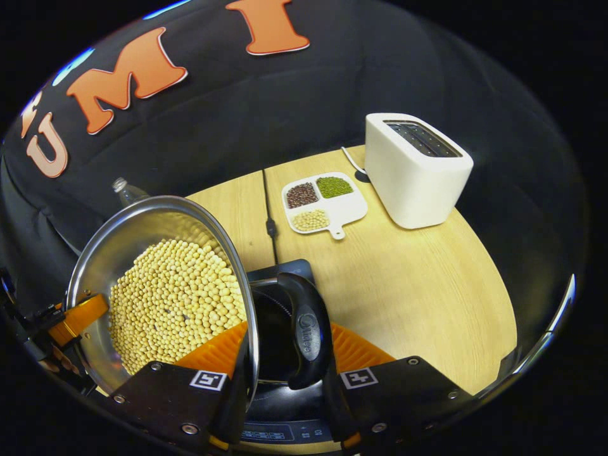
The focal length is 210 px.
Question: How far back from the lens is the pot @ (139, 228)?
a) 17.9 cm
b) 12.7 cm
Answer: a

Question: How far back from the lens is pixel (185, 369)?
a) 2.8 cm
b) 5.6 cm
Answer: b

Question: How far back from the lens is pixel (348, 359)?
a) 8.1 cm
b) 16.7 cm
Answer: a

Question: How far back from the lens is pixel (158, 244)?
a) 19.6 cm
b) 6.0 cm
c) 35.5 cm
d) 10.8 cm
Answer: a

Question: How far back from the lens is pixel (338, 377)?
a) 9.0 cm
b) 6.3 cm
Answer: b

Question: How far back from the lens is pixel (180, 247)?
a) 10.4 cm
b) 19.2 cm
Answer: b

